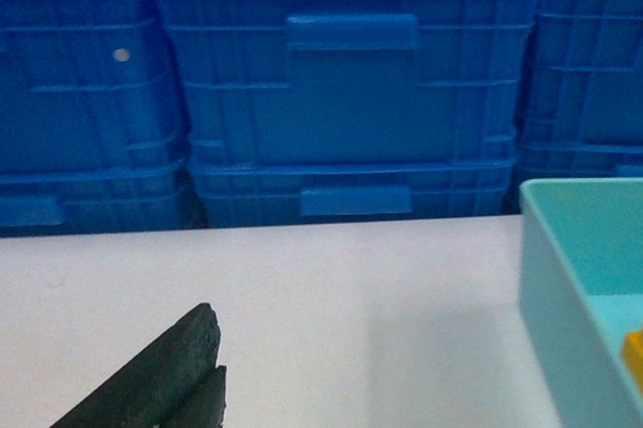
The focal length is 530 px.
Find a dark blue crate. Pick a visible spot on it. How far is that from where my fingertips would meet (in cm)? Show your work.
Where the fingertips would meet: at (442, 322), depth: about 10.0 cm
Dark blue crate: at (397, 68), depth: about 45.6 cm
Ahead = object depth - fingertip depth = 45.6 - 10.0 = 35.6 cm
Right of the fingertips: about -0.8 cm
Down from the fingertips: about -13.9 cm
Straight-line distance = sqrt(ahead^2 + right^2 + down^2) = sqrt(35.6^2 + (-0.8)^2 + (-13.9)^2) = 38.2 cm
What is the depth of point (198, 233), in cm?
49.7
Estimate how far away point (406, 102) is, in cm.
47.4
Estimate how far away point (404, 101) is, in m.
0.474
